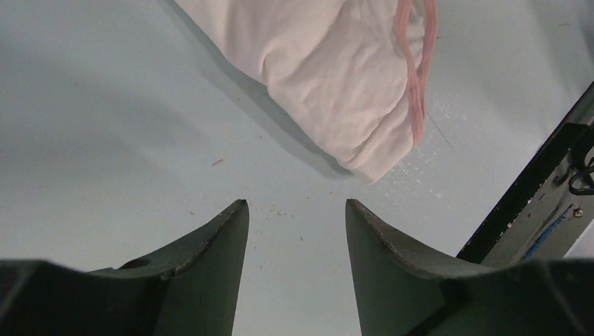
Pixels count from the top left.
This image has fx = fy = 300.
Query: How far is the pale pink garment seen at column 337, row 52 beyond where the jaws currently end, along the gripper axis (millimeters)? Leave out the unit.
Result: 82
Query: Is the pale pink garment found on the right side of the jaws from the camera's view?
Result: Yep.
